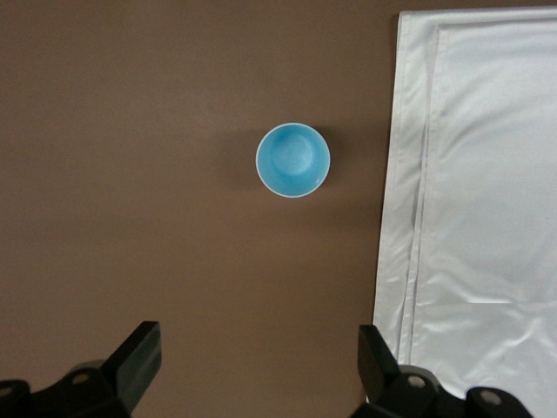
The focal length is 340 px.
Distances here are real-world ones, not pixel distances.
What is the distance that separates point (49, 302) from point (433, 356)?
0.567m

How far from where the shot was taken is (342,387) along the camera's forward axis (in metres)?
0.507

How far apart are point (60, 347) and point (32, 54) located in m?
0.409

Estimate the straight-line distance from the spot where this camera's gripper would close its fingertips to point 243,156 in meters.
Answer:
0.300

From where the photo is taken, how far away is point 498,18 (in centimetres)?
38.0

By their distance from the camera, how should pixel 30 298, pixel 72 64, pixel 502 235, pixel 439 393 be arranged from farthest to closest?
pixel 30 298 → pixel 502 235 → pixel 72 64 → pixel 439 393

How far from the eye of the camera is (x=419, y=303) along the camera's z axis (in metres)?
0.469

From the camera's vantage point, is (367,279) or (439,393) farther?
(367,279)

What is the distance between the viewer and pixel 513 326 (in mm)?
474

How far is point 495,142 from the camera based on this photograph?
413mm

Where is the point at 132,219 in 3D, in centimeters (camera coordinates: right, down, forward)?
(-20.1, 1.0, 45.4)

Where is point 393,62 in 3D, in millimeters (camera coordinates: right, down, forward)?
(133, -178, 397)

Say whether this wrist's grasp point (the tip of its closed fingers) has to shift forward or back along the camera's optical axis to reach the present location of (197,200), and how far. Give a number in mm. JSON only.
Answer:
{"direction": "forward", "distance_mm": 281}

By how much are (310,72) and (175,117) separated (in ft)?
0.575

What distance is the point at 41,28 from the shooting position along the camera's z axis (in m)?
0.399

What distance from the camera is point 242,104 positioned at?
1.360ft

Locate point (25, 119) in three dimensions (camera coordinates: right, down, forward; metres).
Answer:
(-0.326, -0.118, 0.426)

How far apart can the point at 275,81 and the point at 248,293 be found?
0.932 ft

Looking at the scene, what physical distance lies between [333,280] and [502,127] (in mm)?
286

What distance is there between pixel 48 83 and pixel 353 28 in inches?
14.87

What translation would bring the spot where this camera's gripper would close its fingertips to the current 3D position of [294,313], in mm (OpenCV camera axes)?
(29, 80, 316)

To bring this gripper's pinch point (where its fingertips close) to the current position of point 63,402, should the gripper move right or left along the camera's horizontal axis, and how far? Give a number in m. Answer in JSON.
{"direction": "left", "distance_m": 0.052}

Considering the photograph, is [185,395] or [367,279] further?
[185,395]

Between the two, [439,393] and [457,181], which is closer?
[439,393]

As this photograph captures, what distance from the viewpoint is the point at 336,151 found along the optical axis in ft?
1.394

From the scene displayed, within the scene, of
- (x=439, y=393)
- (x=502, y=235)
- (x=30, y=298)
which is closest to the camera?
(x=439, y=393)

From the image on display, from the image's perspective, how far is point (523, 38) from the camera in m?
0.382
